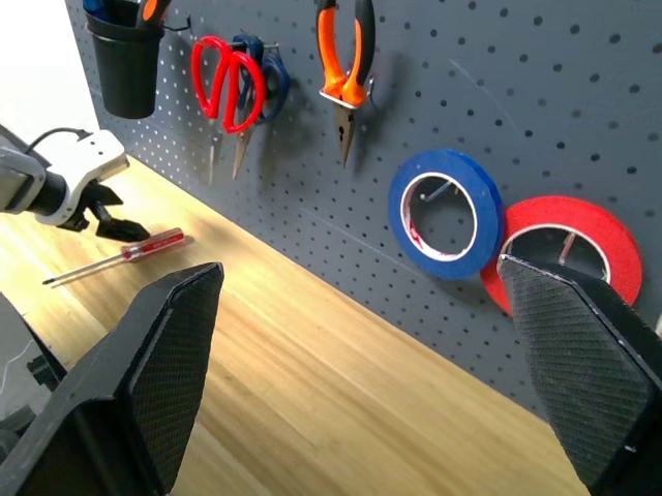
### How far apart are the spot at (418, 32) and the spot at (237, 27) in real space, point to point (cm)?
~22.2 cm

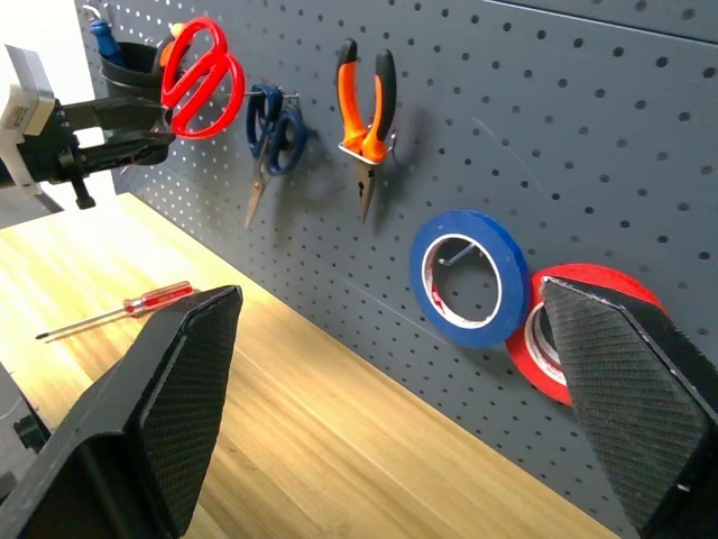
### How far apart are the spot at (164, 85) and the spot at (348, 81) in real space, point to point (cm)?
~22.0 cm

